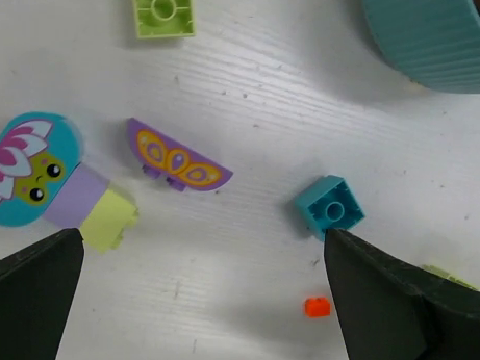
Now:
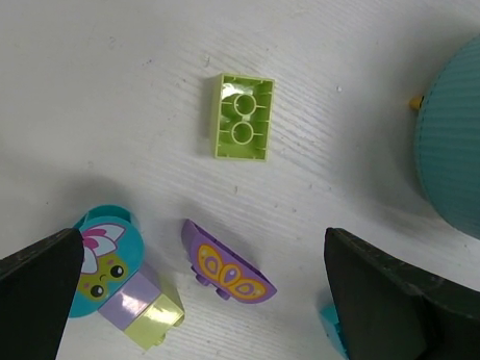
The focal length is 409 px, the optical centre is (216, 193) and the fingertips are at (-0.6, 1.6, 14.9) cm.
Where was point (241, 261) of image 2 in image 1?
[189, 148]
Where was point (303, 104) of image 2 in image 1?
out of view
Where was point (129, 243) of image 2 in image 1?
[61, 139]
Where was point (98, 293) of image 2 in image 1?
[38, 197]
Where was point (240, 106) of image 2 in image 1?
out of view
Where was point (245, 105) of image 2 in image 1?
out of view
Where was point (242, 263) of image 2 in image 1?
[188, 148]
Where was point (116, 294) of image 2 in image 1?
[58, 195]
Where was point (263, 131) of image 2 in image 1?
[187, 3]
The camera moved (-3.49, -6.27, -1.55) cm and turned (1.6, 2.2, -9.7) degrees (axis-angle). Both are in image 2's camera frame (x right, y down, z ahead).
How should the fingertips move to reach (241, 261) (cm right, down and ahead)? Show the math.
Match in image 1: (189, 148)
Lens distortion: small
Corrected for the turn = (189, 148) rotated by (-1.6, -2.2, 9.7) degrees = (180, 154)
Shift in y = 154 - 261 = -107 px
Pixels from centre = 154 - 193 = -39 px
Depth = (focal length · move down - pixels from centre · move ahead) / shift = (409 · (-6.27) - (-39) · (-1.55)) / (-107) = (-2564.43 - 60.45) / (-107) = -2624.88 / (-107) = 24.5 cm
Right of the camera = (x - centre x) · depth / focal length = (241 - 216) · 24.5 / 409 = 1.5 cm
Down from the camera = (y - centre y) · depth / focal length = (261 - 193) · 24.5 / 409 = 4.1 cm
Offset = (right, down, depth) - fingertips = (1.5, 4.1, 24.5) - (-0.6, 1.6, 14.9) = (2.1, 2.5, 9.6) cm
Between the fingers? no
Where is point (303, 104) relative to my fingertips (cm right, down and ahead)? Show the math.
Match in image 1: out of view, so can't triangulate
Estimated depth ≈ 26.2 cm
Right of the camera = (x - centre x) · depth / focal length = (303 - 216) · 26.2 / 409 = 5.6 cm
Down from the camera = (y - centre y) · depth / focal length = (104 - 193) · 26.2 / 409 = -5.7 cm
Offset = (right, down, depth) - fingertips = (5.6, -5.7, 26.2) - (-0.6, 1.6, 14.9) = (6.2, -7.3, 11.3) cm
Between the fingers? no
